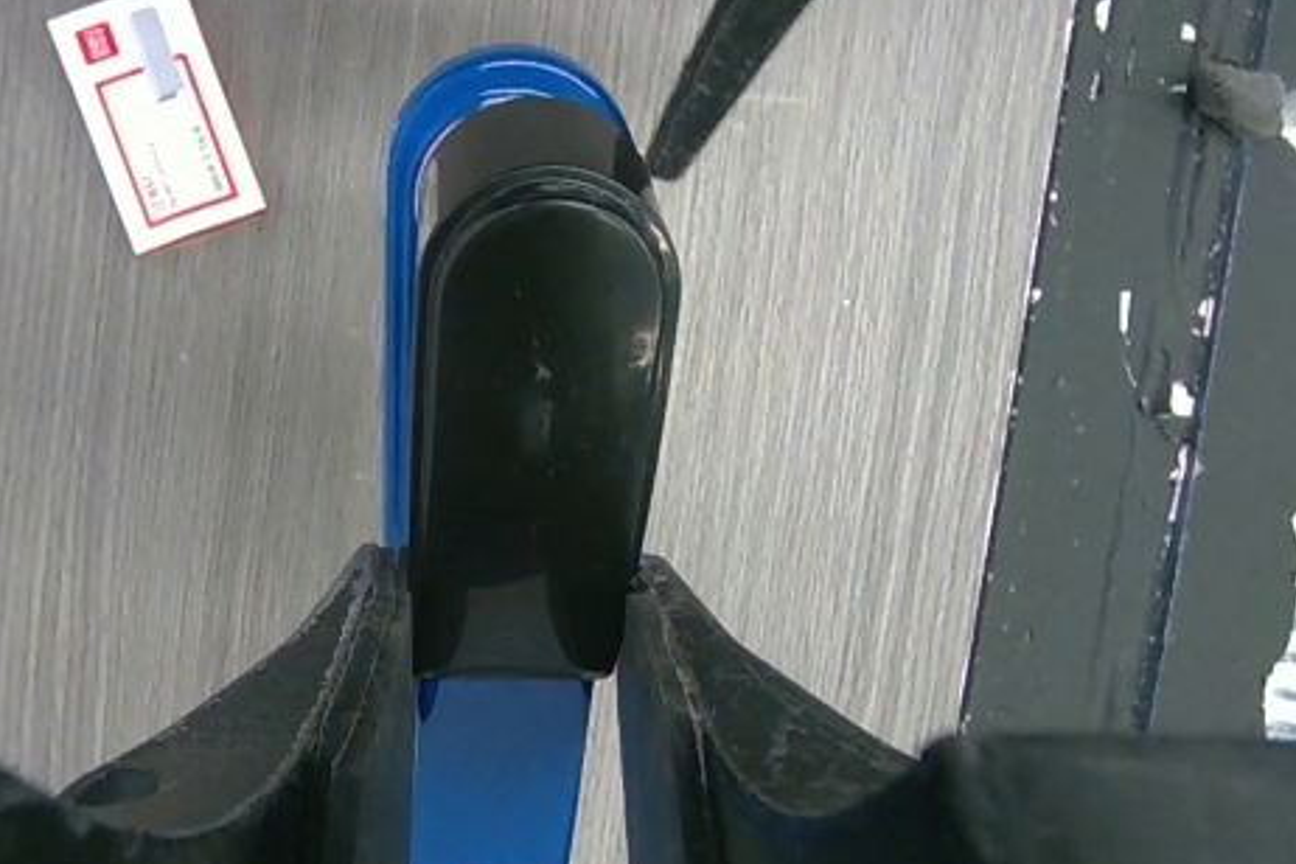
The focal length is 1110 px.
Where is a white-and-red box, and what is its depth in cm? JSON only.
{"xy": [133, 54], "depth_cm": 30.2}
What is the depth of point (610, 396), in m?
0.114
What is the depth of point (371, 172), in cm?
32.1
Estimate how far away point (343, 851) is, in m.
0.078
